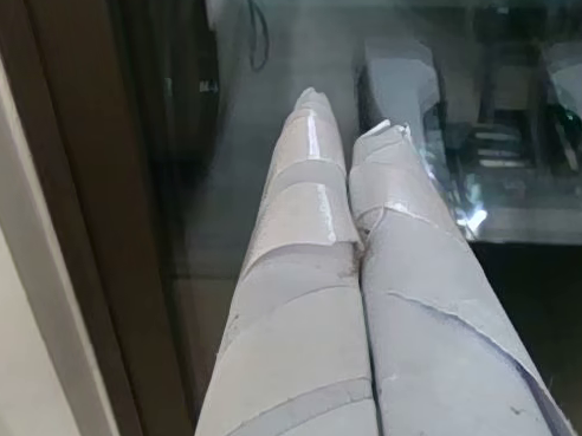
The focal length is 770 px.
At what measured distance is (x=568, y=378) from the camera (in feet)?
3.23

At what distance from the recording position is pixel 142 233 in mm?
785

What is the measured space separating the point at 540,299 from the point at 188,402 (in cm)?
45.6

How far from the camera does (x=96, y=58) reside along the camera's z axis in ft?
2.11

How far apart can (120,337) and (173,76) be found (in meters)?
0.35

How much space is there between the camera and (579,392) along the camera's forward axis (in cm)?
101.0

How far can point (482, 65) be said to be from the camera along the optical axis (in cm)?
67.6

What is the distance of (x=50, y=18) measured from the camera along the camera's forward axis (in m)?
0.61

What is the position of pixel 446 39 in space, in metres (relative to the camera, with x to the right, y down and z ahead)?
(0.135, -0.154, 0.666)

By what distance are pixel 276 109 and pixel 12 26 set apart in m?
0.24

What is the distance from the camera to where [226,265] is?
0.84 m

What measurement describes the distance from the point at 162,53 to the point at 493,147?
1.060 ft

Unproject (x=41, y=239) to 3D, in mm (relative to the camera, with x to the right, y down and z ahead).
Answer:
(-241, 22, 742)

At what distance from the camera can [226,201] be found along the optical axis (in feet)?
2.58

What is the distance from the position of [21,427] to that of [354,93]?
53.1cm

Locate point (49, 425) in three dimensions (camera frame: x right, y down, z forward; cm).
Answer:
(-27.3, 23.7, 86.5)

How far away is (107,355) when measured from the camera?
90.1 cm

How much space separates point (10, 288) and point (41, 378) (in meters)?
0.14
